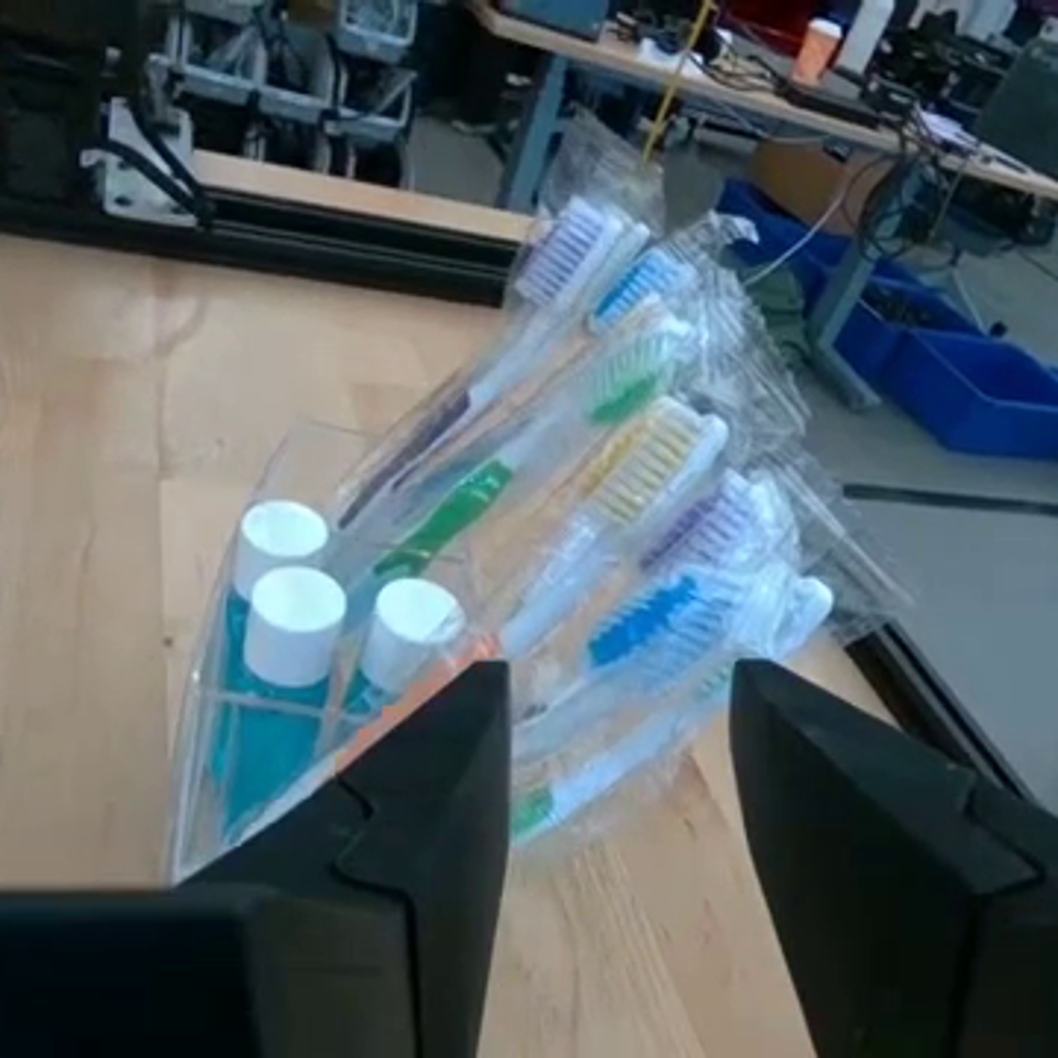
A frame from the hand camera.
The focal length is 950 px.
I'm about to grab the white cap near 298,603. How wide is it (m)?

around 0.022 m

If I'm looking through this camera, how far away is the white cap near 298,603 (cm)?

around 22.5 cm

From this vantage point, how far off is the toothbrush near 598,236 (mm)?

around 236 mm

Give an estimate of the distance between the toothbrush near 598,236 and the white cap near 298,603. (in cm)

around 11.6 cm

